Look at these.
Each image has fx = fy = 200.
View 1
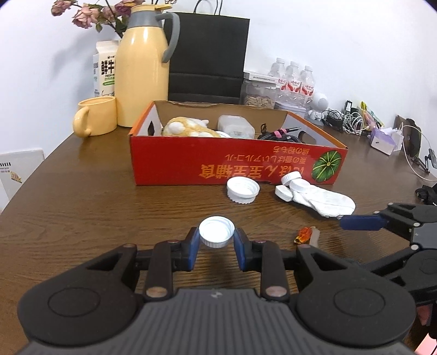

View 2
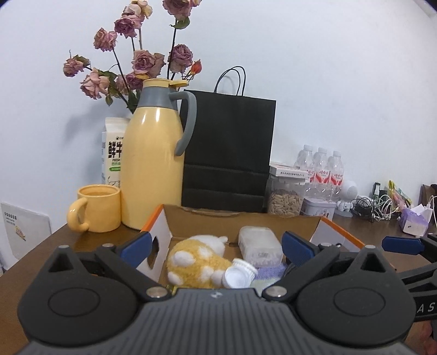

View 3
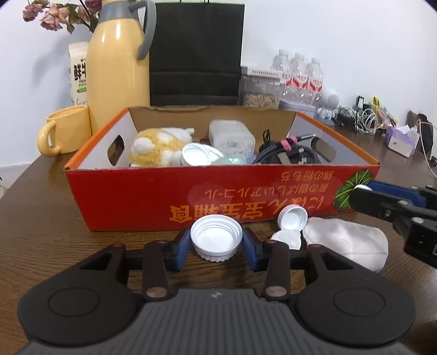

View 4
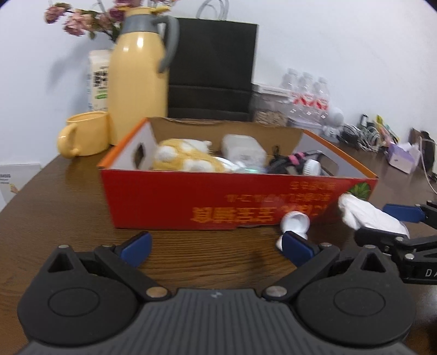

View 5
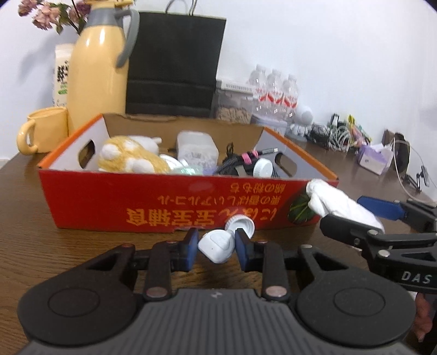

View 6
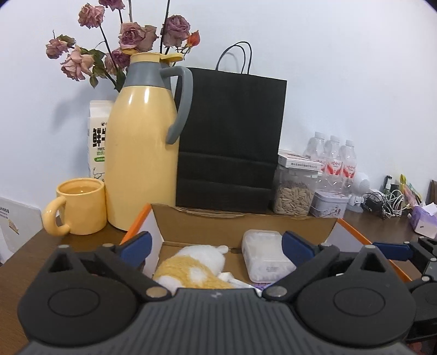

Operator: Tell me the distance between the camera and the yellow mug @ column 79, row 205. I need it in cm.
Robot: About 27.5 centimetres.
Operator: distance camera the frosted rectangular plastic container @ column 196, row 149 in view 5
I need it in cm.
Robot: It's roughly 31.7 centimetres from the lens.
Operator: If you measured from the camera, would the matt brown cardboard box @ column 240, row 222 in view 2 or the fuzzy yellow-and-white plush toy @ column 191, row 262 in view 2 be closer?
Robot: The fuzzy yellow-and-white plush toy sits closer.
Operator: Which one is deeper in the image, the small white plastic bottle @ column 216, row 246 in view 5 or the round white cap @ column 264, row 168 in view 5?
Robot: The round white cap is more distant.
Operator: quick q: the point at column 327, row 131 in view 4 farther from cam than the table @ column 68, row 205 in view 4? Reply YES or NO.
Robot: YES
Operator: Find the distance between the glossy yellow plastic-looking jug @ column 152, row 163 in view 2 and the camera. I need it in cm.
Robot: Roughly 37.3 centimetres.
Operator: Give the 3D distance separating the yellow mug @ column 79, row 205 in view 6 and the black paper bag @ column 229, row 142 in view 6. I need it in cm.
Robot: ~33.4 centimetres
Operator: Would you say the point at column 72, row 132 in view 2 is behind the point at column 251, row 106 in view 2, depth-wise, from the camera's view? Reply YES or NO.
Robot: YES
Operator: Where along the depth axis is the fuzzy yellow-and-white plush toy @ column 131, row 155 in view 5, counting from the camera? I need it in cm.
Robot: Maybe 22.2 centimetres.
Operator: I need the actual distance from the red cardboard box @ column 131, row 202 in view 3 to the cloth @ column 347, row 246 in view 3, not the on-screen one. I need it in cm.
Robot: Somewhere around 19.8 centimetres.
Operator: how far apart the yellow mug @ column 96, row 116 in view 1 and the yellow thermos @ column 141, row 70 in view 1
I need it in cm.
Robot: I get 14.3 centimetres.
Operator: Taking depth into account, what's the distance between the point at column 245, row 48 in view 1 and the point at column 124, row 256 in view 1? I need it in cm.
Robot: They're about 61.7 centimetres apart.
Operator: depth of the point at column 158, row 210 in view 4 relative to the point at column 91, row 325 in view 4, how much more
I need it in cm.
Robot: It's 14.9 centimetres deeper.
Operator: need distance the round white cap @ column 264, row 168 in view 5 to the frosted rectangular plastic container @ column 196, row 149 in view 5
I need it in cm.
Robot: Approximately 12.3 centimetres.
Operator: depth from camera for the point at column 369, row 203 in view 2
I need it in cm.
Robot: Close to 62.1 centimetres.
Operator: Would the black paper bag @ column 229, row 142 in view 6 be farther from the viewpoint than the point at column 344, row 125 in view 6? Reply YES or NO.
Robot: NO
